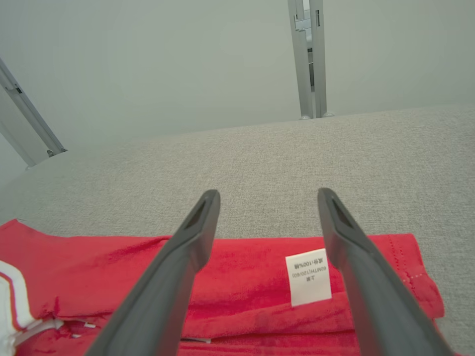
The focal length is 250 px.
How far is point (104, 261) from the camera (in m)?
0.216
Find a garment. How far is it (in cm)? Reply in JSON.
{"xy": [46, 293], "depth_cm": 19.3}
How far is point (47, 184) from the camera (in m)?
0.427
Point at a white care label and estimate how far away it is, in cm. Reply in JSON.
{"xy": [307, 265], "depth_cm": 15.0}
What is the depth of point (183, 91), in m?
0.775
